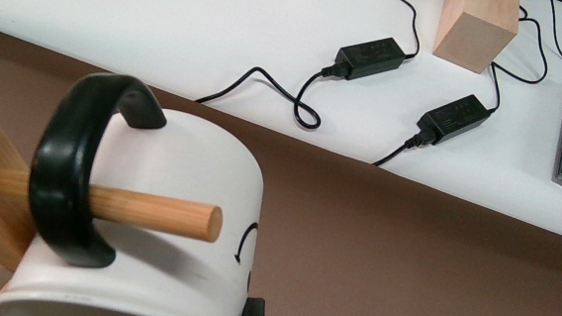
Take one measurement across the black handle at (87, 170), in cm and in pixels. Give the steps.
Actual size ≈ 5.2 cm
Edges: (57, 252), (124, 75)
Size in pixels = √((124 − 57)² + (252 − 75)²) = 189 px
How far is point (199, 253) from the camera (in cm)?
13.1
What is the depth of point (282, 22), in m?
0.651
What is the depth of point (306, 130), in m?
0.552
